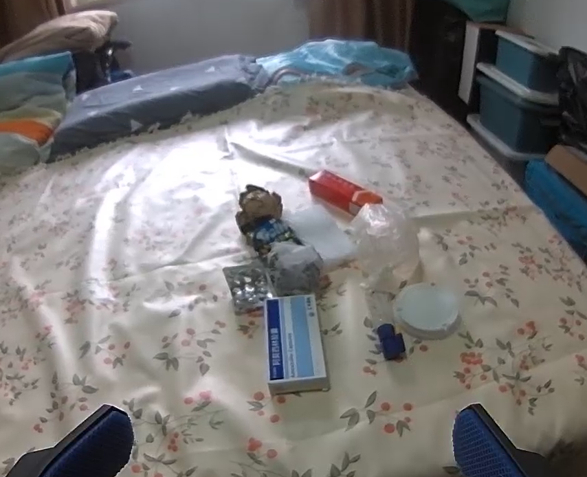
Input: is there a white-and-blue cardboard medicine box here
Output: Yes
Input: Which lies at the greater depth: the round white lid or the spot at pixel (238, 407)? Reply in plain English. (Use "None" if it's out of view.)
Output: Probably the round white lid.
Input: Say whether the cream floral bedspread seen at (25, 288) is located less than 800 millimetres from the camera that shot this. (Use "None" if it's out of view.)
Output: Yes
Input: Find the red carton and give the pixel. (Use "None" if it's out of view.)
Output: (344, 192)
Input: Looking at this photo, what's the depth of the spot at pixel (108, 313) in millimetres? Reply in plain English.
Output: That's 565 millimetres.
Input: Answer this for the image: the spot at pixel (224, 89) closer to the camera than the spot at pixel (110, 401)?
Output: No
